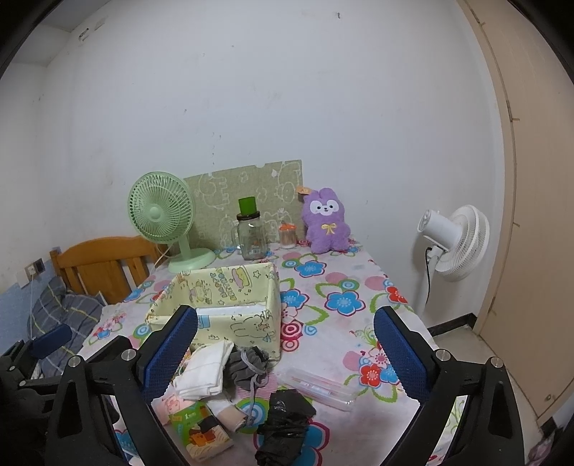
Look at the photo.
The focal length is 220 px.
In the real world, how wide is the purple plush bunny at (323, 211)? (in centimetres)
12.0 centimetres.

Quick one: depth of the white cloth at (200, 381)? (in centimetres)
20.7 centimetres.

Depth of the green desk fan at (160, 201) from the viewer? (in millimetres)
518 millimetres.

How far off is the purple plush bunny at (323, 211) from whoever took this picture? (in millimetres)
662 millimetres.

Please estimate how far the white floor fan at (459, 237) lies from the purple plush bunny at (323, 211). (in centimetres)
48.9 centimetres.

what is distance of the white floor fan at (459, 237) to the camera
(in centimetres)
58.2 centimetres.

